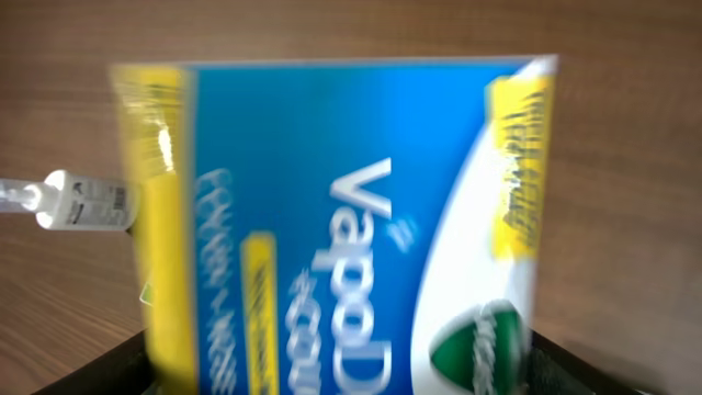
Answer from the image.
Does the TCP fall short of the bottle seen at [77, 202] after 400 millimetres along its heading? No
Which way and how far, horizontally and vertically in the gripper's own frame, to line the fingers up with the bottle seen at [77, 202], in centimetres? Left by 27.8 centimetres; down by 8.4 centimetres
